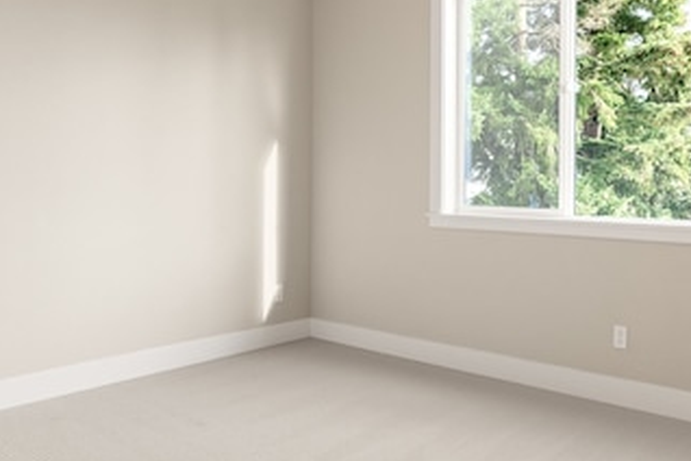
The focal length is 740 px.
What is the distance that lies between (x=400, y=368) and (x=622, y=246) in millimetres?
1500

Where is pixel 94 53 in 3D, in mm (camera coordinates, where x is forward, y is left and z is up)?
(4059, 1331, 954)

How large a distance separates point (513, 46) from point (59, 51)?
246 cm

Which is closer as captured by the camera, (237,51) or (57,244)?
(57,244)

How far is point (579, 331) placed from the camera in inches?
150

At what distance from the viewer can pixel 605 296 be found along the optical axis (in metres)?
3.69

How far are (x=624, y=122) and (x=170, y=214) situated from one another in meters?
2.60

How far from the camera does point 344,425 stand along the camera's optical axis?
3.45 meters

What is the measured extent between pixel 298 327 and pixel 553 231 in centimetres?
204

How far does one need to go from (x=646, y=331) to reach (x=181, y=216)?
267 centimetres

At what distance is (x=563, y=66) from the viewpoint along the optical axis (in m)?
3.91

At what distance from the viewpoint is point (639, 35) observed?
359cm

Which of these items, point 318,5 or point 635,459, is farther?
point 318,5

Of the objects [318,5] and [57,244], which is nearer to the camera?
[57,244]

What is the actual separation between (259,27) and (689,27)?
266cm

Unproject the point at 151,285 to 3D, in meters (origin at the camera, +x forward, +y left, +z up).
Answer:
(4.40, 1.09, -0.30)

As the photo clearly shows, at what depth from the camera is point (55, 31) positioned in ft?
12.8

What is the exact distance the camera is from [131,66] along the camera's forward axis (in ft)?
13.8

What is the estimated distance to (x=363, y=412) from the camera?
3.63 meters

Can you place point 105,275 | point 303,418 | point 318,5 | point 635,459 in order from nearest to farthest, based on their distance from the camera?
point 635,459, point 303,418, point 105,275, point 318,5

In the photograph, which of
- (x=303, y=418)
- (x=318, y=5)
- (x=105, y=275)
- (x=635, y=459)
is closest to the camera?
(x=635, y=459)

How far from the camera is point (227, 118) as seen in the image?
4.70 metres

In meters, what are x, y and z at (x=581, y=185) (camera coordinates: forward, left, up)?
(3.92, -1.28, 0.24)
